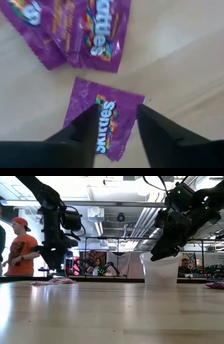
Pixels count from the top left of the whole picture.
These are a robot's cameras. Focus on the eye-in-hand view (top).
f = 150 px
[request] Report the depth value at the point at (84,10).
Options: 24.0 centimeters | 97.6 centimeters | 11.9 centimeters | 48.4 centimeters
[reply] 11.9 centimeters
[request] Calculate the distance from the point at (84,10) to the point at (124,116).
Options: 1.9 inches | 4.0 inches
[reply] 4.0 inches
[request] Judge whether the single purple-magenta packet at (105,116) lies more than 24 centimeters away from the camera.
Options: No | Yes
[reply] No
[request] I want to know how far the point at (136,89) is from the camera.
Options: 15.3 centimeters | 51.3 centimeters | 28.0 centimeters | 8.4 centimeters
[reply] 15.3 centimeters
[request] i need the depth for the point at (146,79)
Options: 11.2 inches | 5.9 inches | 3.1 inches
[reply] 5.9 inches
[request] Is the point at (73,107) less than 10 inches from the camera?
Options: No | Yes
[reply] Yes
